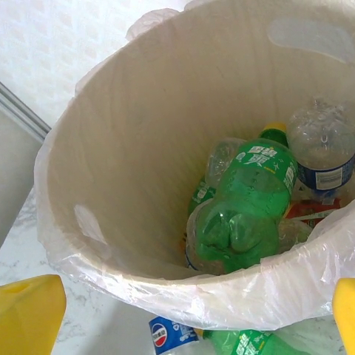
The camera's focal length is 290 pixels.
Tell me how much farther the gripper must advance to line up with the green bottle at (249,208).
Around 11.1 centimeters.

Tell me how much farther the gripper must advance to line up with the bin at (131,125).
Around 23.9 centimeters.

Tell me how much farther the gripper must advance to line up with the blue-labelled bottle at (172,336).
Around 17.5 centimeters.

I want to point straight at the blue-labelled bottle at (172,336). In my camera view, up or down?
Down.

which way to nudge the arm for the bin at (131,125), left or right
Left.

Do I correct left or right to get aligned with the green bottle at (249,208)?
Right.

